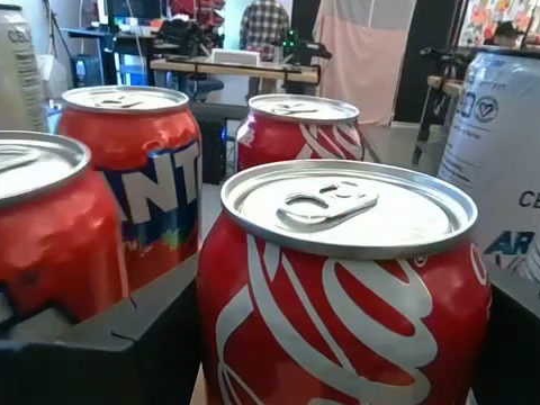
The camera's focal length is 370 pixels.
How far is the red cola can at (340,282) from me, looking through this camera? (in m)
0.060m.
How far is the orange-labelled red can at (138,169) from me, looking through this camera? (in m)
0.159m.
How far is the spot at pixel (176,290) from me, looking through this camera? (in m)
0.080m.
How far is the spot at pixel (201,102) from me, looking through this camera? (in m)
2.953m.
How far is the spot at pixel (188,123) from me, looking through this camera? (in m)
0.179m.
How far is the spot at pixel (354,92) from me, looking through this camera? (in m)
4.675m.
